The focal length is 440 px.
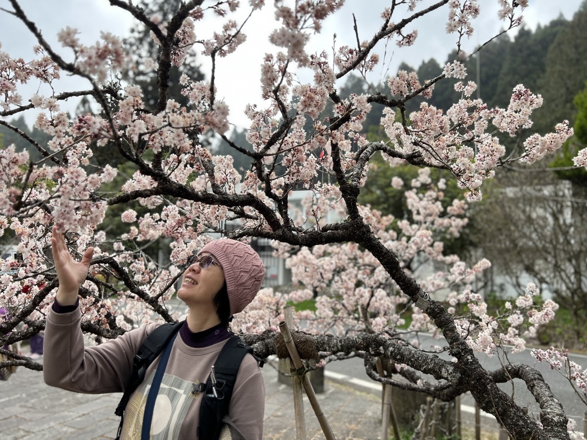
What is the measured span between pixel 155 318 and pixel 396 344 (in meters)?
3.19

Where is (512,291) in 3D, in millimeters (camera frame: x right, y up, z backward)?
(8293, -2721, -16609)

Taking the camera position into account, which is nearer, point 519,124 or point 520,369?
point 520,369

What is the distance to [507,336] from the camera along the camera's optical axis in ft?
11.6

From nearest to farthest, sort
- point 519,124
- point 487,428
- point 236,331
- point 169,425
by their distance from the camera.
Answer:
point 169,425 < point 519,124 < point 236,331 < point 487,428

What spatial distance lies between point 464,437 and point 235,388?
4.35 m

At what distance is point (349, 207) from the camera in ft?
6.84

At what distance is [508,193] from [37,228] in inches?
468

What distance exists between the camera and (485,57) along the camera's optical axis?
28688 millimetres

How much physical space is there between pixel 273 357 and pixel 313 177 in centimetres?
540

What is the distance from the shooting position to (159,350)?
1.51 meters

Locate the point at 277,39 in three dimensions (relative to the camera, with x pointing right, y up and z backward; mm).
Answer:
(-52, 579, -1411)

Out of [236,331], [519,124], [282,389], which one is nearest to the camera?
[519,124]

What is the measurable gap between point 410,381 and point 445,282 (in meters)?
4.44

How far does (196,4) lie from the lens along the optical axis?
147 cm

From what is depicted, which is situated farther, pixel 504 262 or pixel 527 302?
pixel 504 262

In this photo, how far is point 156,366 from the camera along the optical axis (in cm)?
149

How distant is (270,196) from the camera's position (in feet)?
6.45

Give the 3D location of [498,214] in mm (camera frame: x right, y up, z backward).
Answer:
(5560, 148, -11914)

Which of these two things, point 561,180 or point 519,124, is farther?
point 561,180

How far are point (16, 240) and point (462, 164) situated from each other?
106 inches

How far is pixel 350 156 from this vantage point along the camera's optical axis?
3.09 meters

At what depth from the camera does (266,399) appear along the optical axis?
19.1ft
